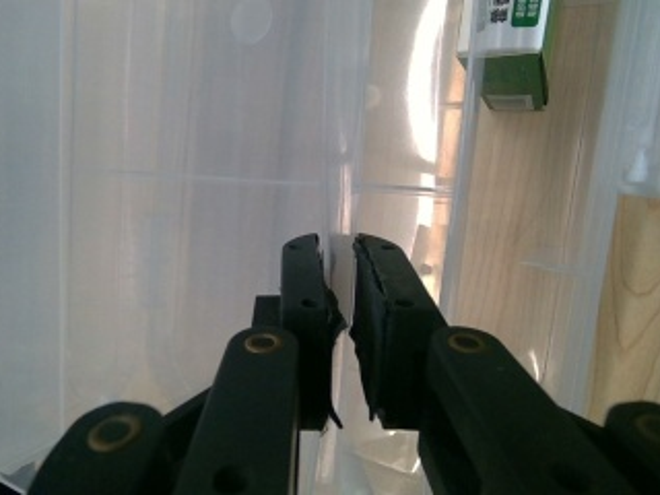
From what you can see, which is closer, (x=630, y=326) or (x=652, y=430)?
(x=652, y=430)

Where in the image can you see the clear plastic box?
(411, 114)

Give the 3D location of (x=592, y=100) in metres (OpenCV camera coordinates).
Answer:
(0.128, -0.072, 0.230)

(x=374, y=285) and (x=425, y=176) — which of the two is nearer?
(x=374, y=285)

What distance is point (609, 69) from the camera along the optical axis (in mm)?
227

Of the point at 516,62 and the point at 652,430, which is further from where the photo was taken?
the point at 516,62

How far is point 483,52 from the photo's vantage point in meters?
0.159

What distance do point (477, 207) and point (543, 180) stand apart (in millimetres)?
35

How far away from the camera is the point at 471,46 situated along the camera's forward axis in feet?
0.525

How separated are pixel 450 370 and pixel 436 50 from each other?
0.236 m

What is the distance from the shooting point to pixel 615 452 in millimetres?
56

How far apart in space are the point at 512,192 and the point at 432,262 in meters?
0.058

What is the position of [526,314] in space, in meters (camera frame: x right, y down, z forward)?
(0.105, 0.036, 0.249)

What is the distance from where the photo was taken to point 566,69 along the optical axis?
0.233 meters

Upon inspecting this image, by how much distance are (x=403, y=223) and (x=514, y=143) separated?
73 mm

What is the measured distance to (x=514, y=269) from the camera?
250mm

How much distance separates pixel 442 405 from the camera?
0.071m

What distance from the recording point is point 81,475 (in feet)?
0.155
